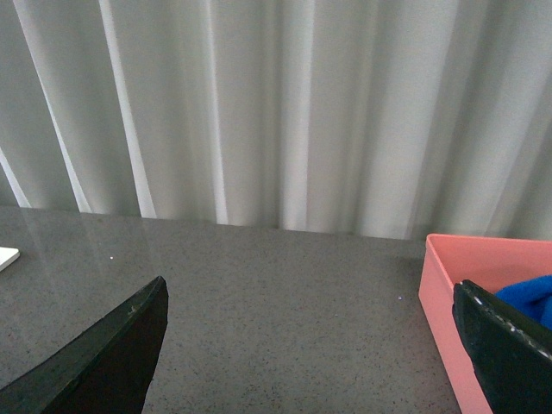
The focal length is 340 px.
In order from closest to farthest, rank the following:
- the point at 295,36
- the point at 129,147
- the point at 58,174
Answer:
the point at 295,36 → the point at 129,147 → the point at 58,174

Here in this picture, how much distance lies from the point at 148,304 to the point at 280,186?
0.588 meters

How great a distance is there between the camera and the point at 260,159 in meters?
0.649

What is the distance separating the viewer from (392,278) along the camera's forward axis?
0.550m

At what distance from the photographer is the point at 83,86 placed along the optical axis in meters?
0.615

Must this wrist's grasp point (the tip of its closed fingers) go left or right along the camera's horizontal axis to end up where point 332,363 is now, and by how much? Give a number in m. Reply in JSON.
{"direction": "right", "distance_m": 0.060}

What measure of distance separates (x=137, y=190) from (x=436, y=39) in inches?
22.97

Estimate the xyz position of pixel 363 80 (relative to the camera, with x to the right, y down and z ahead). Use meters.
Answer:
(0.141, -0.211, 0.554)

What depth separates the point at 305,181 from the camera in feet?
2.031

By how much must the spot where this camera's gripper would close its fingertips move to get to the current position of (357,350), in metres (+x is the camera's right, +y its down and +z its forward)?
(0.094, 0.153, 0.329)

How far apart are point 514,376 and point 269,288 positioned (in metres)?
0.468

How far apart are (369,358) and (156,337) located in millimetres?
388

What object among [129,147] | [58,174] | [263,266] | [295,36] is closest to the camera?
[295,36]

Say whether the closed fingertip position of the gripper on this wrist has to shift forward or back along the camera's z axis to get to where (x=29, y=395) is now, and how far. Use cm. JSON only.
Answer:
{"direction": "back", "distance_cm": 4.2}

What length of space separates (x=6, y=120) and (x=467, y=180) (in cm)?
87.3

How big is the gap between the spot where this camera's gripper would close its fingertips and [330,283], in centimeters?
45.7

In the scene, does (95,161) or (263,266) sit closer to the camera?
(263,266)

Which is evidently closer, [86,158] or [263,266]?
[263,266]

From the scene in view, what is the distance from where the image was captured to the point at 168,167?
67.3cm

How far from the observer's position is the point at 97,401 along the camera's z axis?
6.8 cm

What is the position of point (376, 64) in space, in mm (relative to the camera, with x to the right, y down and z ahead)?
(158, -231, 536)

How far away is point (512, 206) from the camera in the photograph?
2.015 ft

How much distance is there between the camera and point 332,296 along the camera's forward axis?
20.29 inches

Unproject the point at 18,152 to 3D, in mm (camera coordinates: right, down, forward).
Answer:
(-527, -121, 696)

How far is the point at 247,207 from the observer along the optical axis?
69.3 cm

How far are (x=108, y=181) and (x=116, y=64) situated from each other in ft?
0.857
